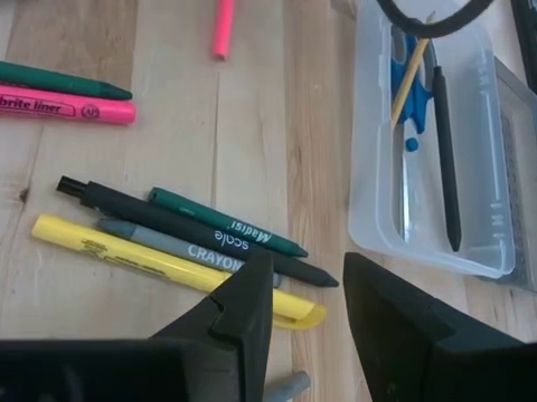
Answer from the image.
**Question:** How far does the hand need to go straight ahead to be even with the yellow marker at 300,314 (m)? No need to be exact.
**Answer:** roughly 0.05 m

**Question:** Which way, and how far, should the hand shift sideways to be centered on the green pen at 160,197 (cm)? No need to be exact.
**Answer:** left by 6 cm

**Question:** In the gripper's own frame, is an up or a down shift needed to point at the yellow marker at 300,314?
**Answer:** down

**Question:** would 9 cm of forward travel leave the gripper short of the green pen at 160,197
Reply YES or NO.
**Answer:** NO

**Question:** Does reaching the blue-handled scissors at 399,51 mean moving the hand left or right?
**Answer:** right

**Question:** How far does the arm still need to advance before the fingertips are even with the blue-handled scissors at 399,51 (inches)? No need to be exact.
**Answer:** roughly 8 in

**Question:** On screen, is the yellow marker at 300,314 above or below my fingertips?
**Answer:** below

